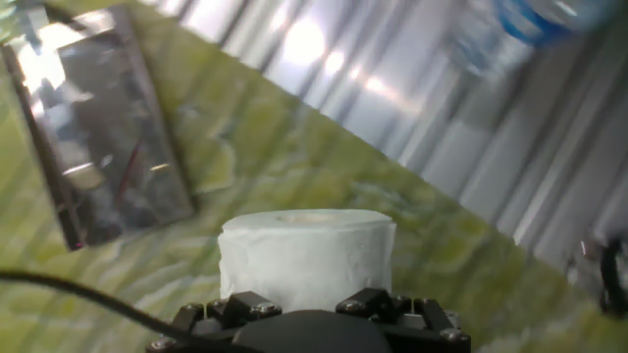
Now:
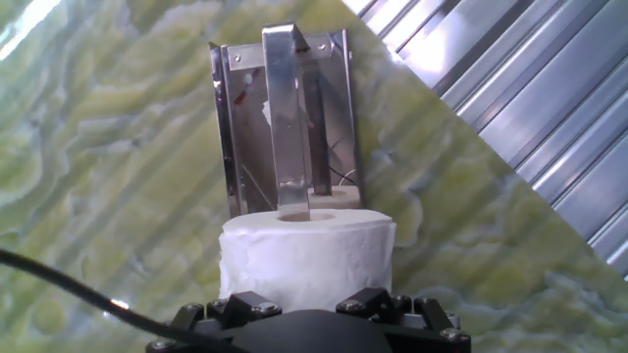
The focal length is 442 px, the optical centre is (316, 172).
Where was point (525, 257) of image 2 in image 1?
[331, 174]
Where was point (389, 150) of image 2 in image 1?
[192, 104]
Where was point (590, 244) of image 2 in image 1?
[382, 152]
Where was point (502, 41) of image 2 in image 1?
out of view
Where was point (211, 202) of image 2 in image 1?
[33, 183]
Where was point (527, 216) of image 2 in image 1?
[325, 138]
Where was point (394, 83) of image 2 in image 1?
[185, 44]
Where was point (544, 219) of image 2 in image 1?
[339, 138]
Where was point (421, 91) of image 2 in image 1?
[210, 47]
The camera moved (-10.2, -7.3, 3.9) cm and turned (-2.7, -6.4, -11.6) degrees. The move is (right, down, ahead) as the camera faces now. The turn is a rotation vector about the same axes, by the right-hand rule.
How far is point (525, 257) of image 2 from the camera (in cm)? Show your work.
Match in image 1: (331, 174)
Lens distortion: small
Corrected for the turn = (331, 174) rotated by (2.7, 6.4, 11.6) degrees = (382, 161)
Parallax in x = 382 − 525 = -143 px
Pixels from centre = 382 − 316 = 66 px
Depth = (focal length × move right − pixels from centre × move ahead) ÷ parallax = (442 × (-10.2) − 66 × 3.9) ÷ (-143) = (-4508.4 − 257.4) ÷ (-143) = -4765.8 ÷ (-143) = 33.3 cm
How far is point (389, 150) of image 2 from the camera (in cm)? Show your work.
Match in image 1: (192, 104)
Lens distortion: small
Corrected for the turn = (192, 104) rotated by (2.7, 6.4, 11.6) degrees = (261, 66)
Parallax in x = 261 − 389 = -128 px
Pixels from centre = 261 − 316 = -55 px
Depth = (focal length × move right − pixels from centre × move ahead) ÷ parallax = (442 × (-10.2) − (-55) × 3.9) ÷ (-128) = (-4508.4 − (-214.5)) ÷ (-128) = -4293.9 ÷ (-128) = 33.5 cm
